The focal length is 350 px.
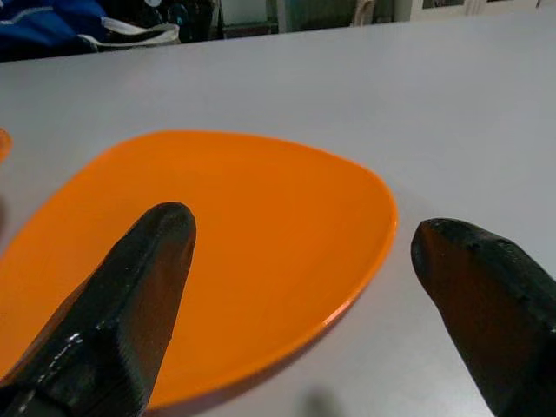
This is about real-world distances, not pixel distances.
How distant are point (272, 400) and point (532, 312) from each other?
3.67 inches

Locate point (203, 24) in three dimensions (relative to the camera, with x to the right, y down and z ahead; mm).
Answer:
(-181, -450, 873)

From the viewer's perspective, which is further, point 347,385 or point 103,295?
point 347,385

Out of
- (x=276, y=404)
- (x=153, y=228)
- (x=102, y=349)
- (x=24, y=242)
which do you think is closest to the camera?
(x=102, y=349)

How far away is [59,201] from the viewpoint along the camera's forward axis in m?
0.220

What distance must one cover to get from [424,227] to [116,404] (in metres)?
0.082

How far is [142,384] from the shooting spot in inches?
2.62

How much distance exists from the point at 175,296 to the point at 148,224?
0.019 m

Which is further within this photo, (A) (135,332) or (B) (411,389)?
(B) (411,389)

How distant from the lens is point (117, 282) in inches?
2.50

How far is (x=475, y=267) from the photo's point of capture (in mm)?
74

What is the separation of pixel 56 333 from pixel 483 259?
0.080 metres

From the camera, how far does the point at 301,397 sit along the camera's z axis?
125mm

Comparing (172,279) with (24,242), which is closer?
(172,279)

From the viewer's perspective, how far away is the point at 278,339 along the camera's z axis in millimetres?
139

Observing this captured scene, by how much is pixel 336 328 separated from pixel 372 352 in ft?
0.051

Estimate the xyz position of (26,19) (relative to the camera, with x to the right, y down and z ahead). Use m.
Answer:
(-0.456, -0.340, 0.644)

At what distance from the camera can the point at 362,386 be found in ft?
0.415

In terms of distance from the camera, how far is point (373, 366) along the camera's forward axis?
0.430 ft

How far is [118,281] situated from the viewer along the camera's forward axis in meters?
0.064

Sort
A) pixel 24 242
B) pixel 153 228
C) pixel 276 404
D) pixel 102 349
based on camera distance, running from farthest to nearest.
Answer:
pixel 24 242 > pixel 276 404 > pixel 153 228 > pixel 102 349

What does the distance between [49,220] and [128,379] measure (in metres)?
0.183

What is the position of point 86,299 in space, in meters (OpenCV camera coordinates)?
(-0.033, 0.016, 0.061)
